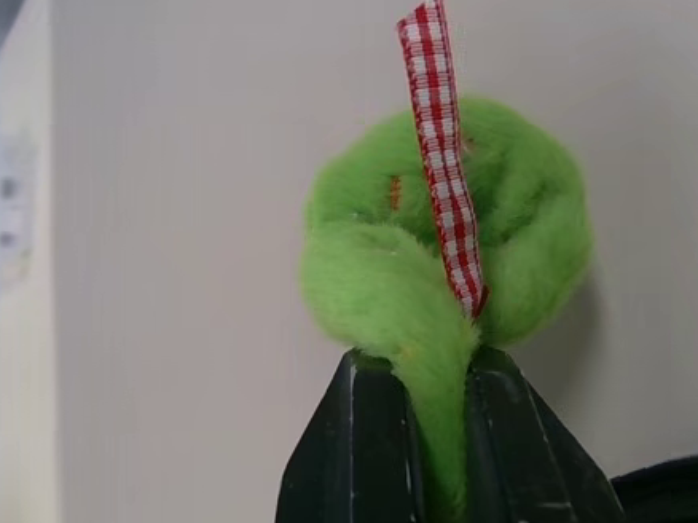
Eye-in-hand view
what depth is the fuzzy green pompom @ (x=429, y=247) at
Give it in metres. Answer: Looks like 0.095m.
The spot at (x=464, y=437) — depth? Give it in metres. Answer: 0.073m from the camera.
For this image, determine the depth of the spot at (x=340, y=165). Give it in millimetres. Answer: I'd estimate 104mm.
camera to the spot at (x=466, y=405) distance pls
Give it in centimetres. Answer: Around 7.5cm.
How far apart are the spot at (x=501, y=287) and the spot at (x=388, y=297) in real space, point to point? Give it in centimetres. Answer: Just about 2.0cm.
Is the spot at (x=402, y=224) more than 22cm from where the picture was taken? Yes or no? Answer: no
